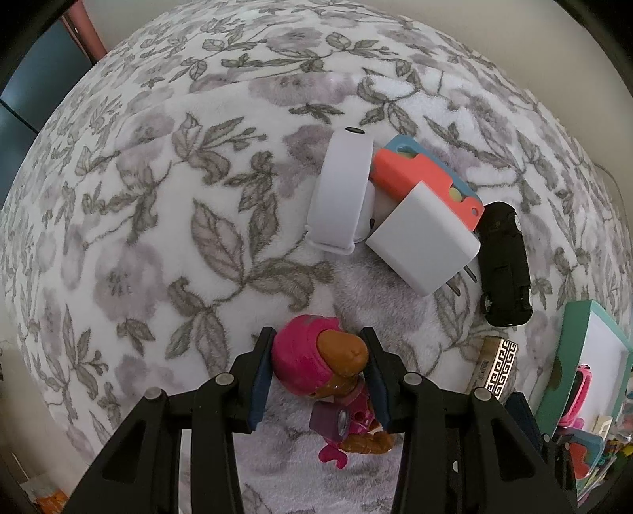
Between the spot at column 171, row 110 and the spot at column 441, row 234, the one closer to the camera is the spot at column 441, row 234.
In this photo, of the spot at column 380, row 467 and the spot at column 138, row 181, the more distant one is the spot at column 138, row 181.
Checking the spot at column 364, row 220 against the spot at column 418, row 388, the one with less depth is the spot at column 418, row 388.
